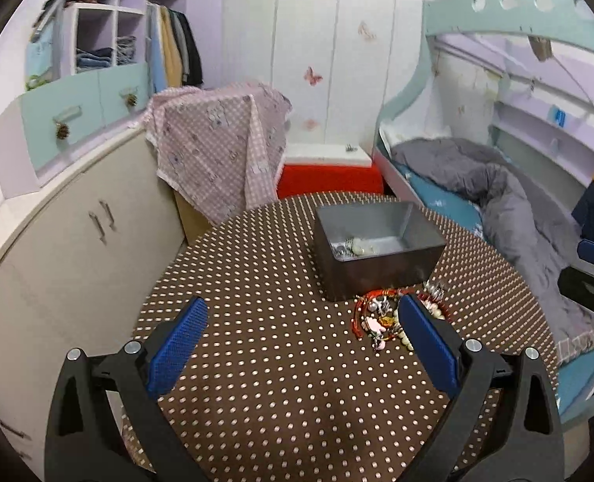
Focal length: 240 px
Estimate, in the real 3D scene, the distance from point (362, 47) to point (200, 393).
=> about 70.5 inches
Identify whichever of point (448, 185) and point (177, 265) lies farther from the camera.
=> point (448, 185)
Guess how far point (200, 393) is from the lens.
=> about 6.8 inches
